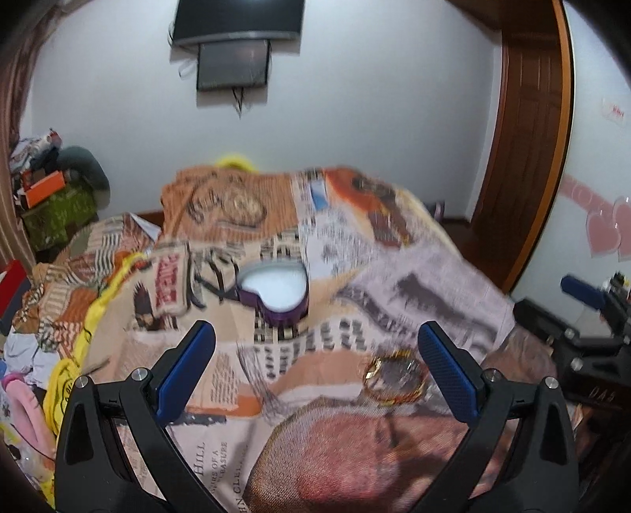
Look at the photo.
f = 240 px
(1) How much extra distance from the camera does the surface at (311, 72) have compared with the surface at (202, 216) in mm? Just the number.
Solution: 582
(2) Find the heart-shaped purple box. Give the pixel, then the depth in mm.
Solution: (273, 290), 311 millimeters
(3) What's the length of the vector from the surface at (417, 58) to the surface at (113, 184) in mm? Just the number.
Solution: 2214
